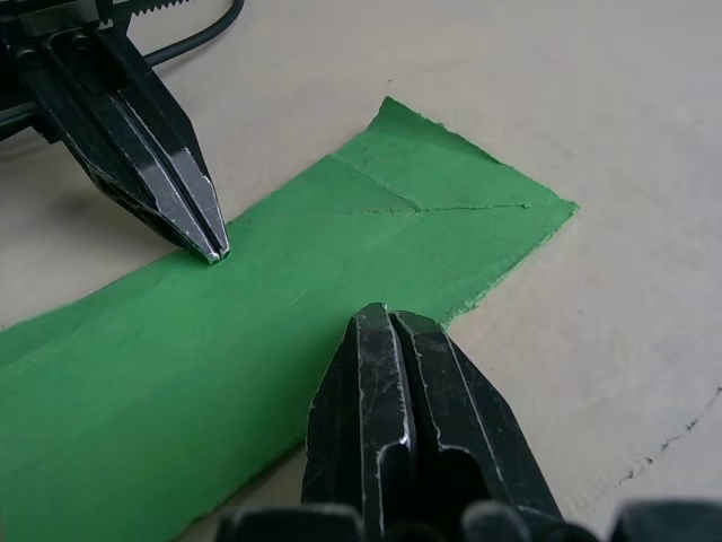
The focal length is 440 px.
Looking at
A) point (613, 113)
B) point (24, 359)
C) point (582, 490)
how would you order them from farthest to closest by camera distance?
point (613, 113)
point (24, 359)
point (582, 490)

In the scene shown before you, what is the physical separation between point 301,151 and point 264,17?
0.103 meters

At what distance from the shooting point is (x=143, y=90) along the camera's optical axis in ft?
0.397

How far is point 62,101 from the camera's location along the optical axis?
0.381 ft

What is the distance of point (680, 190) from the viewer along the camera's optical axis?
12.3cm

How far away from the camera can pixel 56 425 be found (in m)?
0.097

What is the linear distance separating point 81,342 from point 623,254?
0.141 meters

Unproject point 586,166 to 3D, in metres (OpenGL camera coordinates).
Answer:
(0.067, 0.031, -0.130)

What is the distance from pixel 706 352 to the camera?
3.81 inches

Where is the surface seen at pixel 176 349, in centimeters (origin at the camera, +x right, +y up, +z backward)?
(-4.4, -1.9, -10.6)

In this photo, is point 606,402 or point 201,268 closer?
point 606,402

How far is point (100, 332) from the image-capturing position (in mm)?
112

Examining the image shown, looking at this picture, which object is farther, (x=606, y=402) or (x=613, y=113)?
(x=613, y=113)

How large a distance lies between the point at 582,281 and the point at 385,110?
8.7cm

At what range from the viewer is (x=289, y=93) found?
0.169 metres

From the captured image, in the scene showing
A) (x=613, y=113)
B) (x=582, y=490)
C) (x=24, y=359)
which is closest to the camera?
(x=582, y=490)

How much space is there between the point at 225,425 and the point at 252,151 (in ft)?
0.311

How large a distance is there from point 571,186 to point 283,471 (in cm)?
10.7

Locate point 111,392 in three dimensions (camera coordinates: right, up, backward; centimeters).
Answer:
(-5.8, -2.8, -10.1)

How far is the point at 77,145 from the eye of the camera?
0.112 metres

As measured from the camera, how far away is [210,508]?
83 millimetres

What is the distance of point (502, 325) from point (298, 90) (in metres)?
0.119
